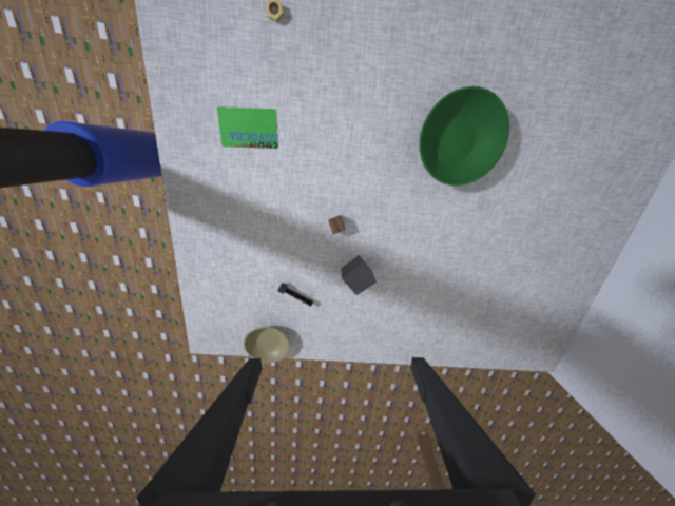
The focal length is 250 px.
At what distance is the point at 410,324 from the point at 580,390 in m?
0.385

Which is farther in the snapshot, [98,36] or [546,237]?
[98,36]

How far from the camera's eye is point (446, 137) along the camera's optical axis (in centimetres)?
38.2

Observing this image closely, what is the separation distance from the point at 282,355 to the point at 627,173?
0.699m

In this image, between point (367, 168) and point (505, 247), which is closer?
point (367, 168)

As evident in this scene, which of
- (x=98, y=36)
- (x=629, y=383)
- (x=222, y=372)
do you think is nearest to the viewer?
(x=629, y=383)

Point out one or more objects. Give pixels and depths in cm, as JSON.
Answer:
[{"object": "card", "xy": [248, 127], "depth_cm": 37.1}, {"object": "nut", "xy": [278, 15], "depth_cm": 31.6}, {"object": "bolt", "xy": [293, 294], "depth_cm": 46.6}, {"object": "block", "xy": [358, 275], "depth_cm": 42.2}, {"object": "cube", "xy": [336, 225], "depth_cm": 40.9}, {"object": "bowl", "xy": [464, 135], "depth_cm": 38.1}]

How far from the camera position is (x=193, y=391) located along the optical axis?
1.707 m

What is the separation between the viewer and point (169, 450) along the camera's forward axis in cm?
193.2

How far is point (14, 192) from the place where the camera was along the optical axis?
1.189 meters

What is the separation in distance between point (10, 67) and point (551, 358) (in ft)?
6.976

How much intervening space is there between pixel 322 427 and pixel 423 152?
2.131 metres

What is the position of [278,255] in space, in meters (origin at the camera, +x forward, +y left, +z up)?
(0.450, 0.106, -0.005)

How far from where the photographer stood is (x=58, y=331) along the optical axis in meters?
1.491

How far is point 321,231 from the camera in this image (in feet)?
1.429

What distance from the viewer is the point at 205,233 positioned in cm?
43.1

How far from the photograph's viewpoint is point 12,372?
1598 mm

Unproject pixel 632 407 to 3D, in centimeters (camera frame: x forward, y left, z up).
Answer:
(43.5, -51.8, -27.1)
